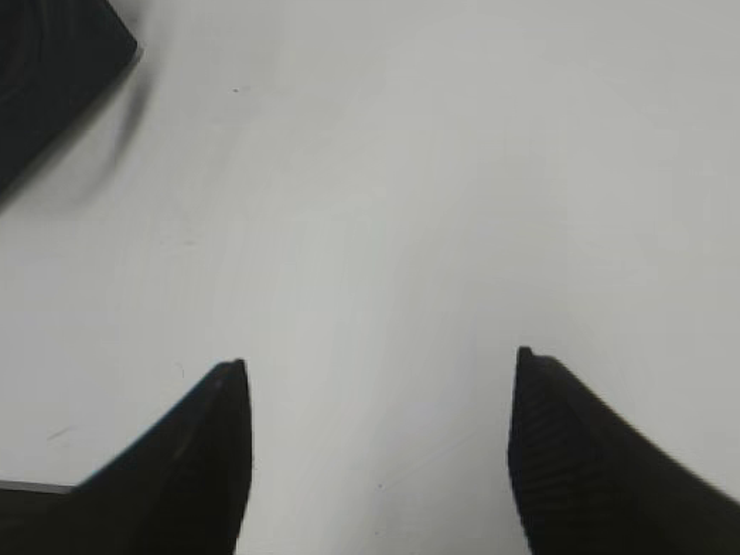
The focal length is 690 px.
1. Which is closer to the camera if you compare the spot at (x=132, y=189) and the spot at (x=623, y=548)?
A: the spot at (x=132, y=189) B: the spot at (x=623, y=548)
B
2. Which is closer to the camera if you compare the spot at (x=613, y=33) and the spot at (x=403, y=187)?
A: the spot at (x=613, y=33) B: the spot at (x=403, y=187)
B
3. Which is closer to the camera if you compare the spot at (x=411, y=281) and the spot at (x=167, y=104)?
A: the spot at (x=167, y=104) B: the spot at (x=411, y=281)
B
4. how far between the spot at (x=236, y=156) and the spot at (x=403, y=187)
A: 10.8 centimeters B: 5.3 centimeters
A
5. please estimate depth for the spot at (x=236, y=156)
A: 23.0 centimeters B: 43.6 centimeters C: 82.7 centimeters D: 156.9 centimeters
B
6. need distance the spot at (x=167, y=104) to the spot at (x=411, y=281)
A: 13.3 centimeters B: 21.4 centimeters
B
